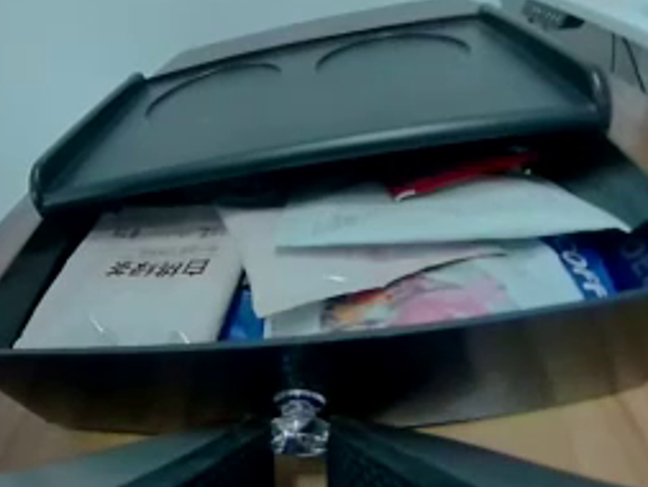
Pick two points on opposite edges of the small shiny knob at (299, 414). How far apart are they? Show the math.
Actual size ~ 2.1 cm
Edges: (299, 388), (299, 457)
Size in the image = 457 - 388 = 69 px
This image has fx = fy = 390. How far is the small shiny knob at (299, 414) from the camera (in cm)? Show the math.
Distance from the camera = focal length * actual size / size in the image = 390 * 2.1 / 69 = 11.9 cm
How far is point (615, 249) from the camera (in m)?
0.124
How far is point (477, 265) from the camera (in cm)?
12.8
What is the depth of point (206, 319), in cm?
13.3
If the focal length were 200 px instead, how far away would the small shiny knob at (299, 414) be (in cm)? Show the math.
Distance from the camera = focal length * actual size / size in the image = 200 * 2.1 / 69 = 6.1 cm
